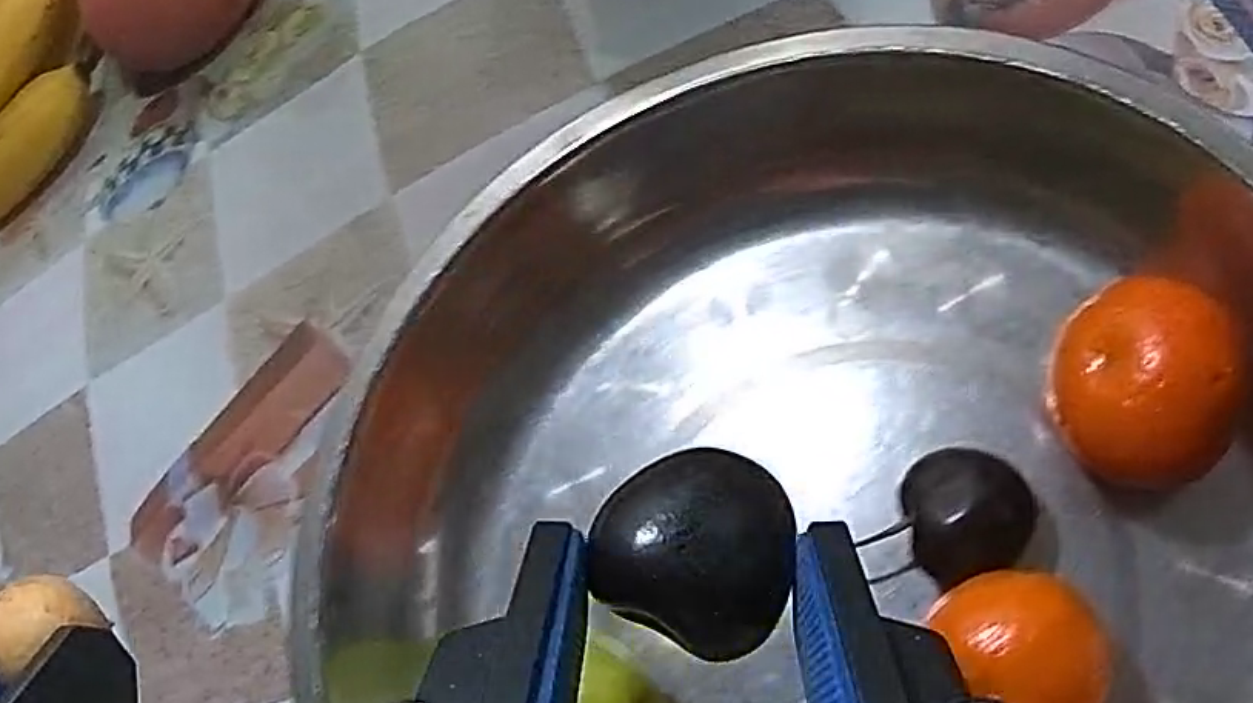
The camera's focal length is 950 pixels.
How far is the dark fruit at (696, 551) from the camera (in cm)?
12.7
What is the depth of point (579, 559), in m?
0.11
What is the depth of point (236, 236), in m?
0.27
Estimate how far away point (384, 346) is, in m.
0.20
